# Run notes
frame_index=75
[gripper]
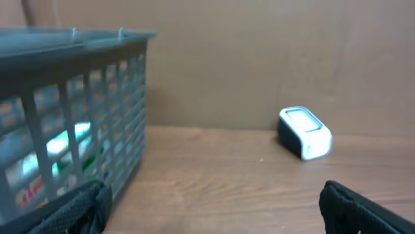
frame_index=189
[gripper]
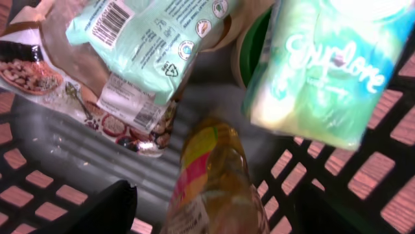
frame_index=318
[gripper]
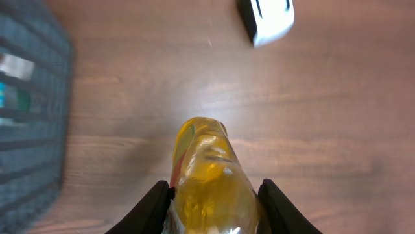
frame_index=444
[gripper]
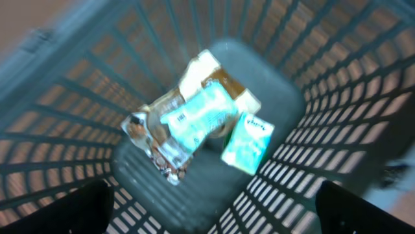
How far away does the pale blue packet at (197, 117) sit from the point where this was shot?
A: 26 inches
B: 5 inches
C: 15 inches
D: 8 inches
C
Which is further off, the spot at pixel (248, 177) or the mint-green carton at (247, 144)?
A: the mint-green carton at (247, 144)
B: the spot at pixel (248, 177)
B
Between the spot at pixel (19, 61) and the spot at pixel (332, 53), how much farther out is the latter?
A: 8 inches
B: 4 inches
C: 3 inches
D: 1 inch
B
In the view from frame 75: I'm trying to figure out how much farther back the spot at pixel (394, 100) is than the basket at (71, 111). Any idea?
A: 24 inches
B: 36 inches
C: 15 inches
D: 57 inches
C
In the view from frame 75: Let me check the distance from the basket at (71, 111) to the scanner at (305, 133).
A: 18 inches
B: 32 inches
A
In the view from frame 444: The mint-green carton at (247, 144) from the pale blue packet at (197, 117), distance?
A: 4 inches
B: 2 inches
A
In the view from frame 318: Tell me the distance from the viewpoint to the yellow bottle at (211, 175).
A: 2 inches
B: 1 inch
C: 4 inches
C
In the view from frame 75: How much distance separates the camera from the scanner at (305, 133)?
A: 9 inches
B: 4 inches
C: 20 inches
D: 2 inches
C
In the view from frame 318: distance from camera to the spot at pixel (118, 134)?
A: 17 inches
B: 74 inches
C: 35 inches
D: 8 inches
A
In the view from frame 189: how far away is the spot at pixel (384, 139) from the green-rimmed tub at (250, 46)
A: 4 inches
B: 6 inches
A
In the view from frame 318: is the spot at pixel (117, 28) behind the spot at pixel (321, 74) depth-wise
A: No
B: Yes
A
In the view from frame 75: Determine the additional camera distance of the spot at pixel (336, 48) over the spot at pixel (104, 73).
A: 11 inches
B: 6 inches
A
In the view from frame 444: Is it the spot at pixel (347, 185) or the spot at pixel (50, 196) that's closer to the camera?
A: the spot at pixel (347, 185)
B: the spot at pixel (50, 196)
A
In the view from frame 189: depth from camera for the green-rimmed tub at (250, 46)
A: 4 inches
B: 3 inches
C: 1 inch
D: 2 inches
A
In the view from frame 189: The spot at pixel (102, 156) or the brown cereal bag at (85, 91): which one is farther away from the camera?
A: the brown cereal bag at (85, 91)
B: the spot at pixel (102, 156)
B
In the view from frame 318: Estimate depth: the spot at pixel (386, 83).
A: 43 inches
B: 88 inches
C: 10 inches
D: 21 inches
D
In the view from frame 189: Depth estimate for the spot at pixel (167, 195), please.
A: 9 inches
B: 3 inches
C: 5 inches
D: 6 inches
A
